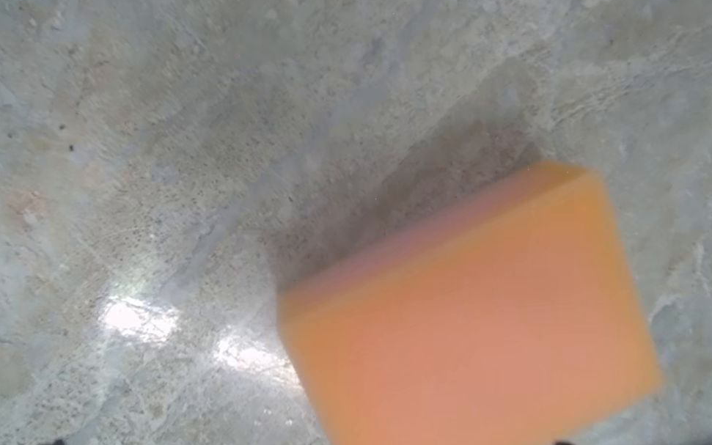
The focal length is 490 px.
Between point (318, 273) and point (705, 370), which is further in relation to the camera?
point (705, 370)

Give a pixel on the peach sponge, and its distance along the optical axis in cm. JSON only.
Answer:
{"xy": [465, 339], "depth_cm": 14.9}

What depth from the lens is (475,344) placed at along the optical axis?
15.0 cm

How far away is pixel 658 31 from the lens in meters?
0.171

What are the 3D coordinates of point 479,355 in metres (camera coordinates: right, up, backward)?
(0.035, -0.036, -0.151)

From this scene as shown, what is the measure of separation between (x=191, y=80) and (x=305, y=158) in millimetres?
43

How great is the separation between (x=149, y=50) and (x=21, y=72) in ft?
0.128

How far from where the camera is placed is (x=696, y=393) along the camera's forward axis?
0.677ft

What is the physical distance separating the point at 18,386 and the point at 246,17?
13.7cm

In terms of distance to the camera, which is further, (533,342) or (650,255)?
(650,255)

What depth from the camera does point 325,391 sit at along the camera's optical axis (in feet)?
0.476

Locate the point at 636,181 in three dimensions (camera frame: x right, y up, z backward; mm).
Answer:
(96, 14, -182)

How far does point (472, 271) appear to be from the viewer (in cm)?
14.5

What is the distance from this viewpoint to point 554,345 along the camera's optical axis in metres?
0.155

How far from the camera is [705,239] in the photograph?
0.192m

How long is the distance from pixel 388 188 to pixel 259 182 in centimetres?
4.3

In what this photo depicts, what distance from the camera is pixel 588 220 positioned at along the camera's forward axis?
14.8 cm

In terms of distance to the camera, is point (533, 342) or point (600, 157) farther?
point (600, 157)
